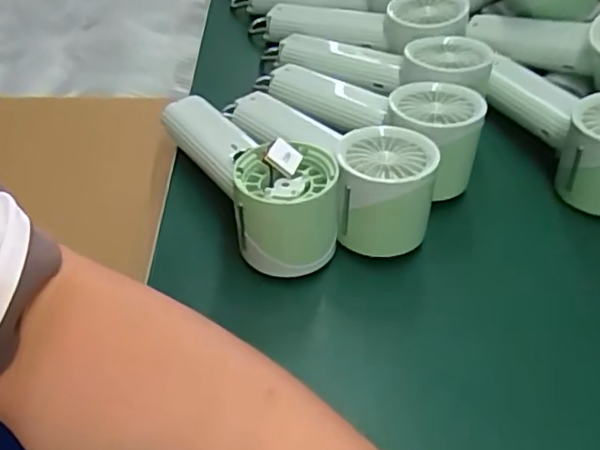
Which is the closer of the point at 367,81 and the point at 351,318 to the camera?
the point at 351,318

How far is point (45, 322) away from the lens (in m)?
0.267

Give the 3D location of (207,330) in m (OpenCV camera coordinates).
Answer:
(-0.044, 0.050, 0.285)

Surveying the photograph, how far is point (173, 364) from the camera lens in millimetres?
261

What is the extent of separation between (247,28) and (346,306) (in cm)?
33.2

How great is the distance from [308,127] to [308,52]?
0.357ft

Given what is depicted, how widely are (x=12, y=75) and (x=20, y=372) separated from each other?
1.819 ft

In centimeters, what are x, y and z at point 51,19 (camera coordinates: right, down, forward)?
(-32.7, -26.9, 78.7)

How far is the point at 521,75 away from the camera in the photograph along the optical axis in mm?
516

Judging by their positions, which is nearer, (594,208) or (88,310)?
(88,310)

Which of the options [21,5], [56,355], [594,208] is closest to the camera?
[56,355]

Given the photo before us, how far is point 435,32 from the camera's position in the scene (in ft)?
1.602

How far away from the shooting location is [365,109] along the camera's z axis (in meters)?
0.454

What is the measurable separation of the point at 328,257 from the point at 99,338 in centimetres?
16.3

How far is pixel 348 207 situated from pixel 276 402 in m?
0.159

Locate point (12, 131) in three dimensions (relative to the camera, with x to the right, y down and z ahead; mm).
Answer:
(-258, -84, 530)

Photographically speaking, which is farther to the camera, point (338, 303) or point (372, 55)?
point (372, 55)

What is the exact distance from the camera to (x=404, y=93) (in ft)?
1.463

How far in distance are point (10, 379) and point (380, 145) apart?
258mm

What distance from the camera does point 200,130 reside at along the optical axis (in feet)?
1.453

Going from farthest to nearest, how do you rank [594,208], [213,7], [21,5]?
1. [21,5]
2. [213,7]
3. [594,208]

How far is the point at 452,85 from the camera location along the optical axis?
44.2 centimetres

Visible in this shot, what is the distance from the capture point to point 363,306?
383mm
